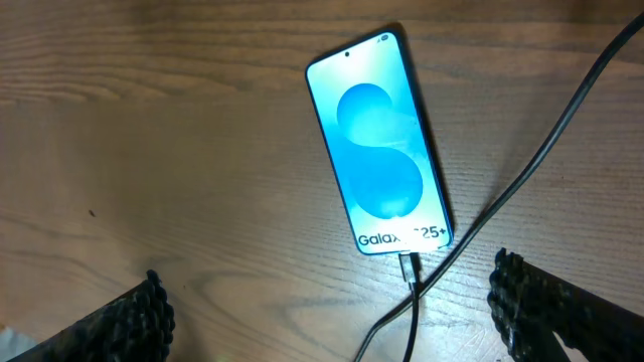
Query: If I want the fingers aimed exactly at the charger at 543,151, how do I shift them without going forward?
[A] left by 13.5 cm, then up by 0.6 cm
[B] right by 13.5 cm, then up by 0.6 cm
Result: B
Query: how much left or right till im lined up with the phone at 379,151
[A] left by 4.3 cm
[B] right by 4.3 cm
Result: B
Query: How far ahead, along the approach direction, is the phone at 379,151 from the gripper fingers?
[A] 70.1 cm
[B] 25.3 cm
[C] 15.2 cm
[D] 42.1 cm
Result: C
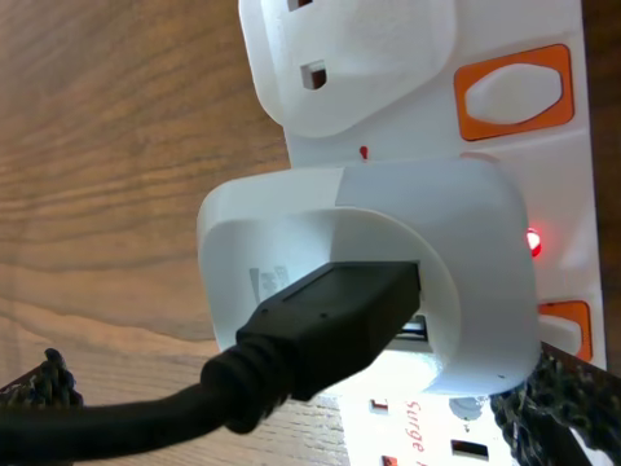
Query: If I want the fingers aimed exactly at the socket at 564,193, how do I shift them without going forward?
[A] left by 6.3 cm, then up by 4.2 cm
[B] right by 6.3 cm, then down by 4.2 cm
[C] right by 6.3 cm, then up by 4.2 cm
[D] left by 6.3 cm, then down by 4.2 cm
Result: C
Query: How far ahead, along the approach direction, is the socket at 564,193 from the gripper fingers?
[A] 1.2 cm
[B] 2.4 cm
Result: A
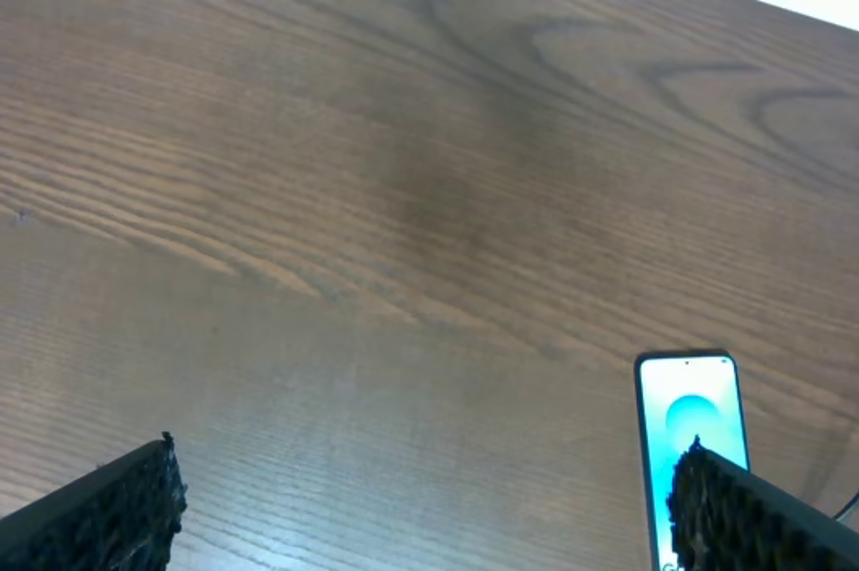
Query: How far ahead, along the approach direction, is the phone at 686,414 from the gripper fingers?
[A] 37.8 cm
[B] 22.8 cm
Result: B
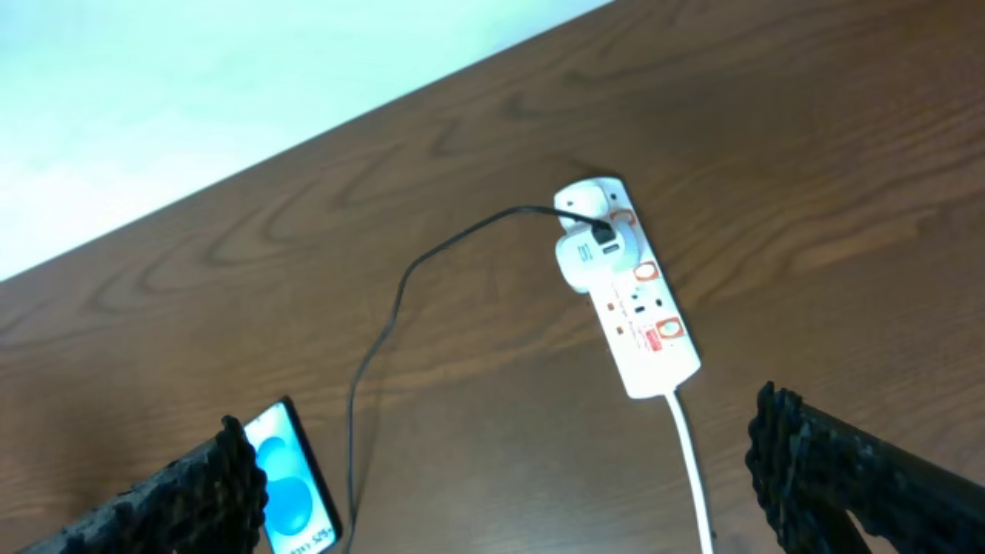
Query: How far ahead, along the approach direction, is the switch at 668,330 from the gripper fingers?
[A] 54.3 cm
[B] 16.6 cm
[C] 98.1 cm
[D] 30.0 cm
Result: D
